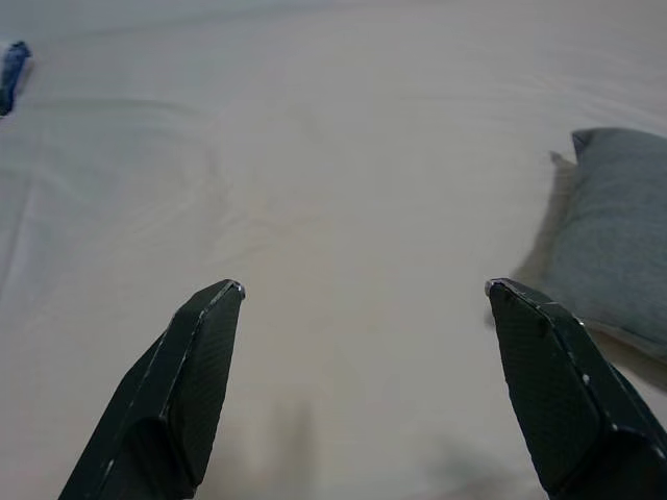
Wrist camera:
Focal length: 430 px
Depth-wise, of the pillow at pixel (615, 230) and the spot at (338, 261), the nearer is the pillow at pixel (615, 230).
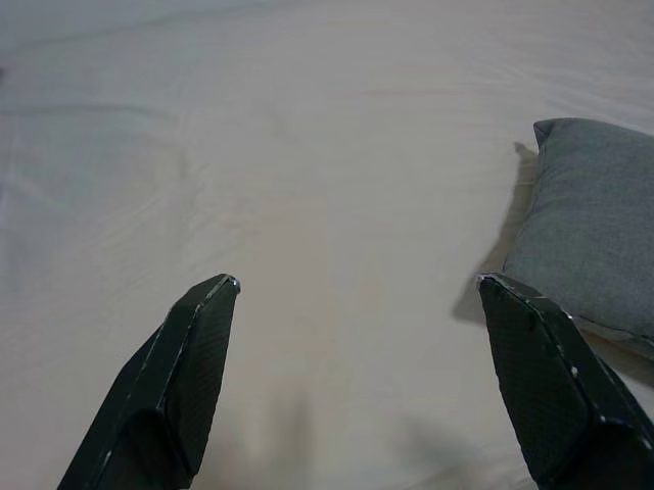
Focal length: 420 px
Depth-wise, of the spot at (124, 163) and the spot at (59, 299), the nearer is the spot at (59, 299).
